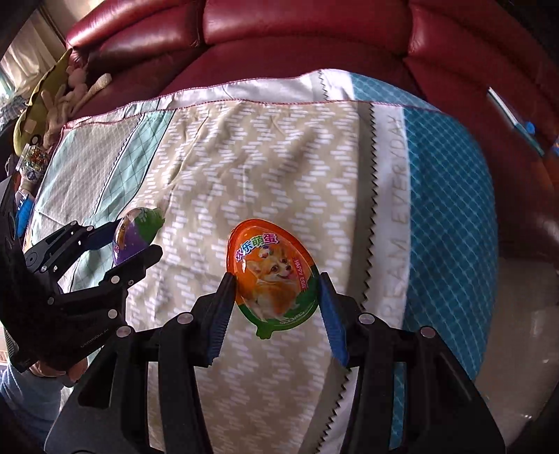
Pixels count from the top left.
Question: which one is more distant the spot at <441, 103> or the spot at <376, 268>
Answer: The spot at <441, 103>, it's more distant.

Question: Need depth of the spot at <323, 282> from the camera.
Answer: The spot at <323, 282> sits about 4.3 inches away.

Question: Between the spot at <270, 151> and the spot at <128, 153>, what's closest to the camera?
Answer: The spot at <270, 151>, it seems.

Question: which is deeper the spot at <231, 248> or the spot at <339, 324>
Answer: That's the spot at <231, 248>.

